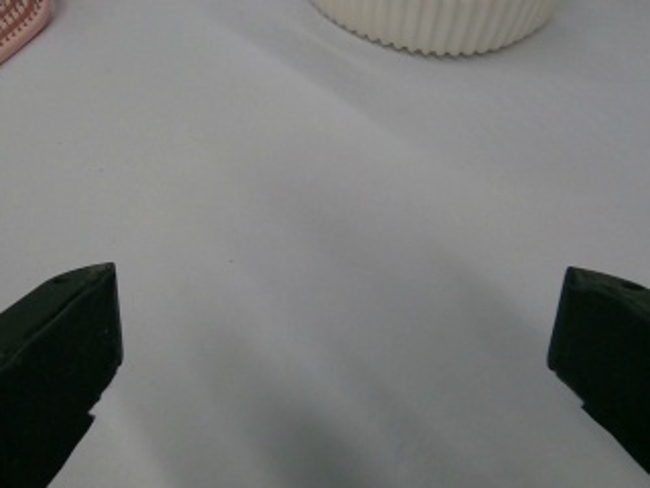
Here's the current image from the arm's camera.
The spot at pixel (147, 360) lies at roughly 14.4 cm from the camera.
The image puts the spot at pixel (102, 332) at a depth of 7.8 cm.
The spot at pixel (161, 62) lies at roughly 23.1 cm from the camera.
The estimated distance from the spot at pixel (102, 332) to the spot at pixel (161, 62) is 19.6 cm.
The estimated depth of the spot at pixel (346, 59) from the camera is 23.0 cm.
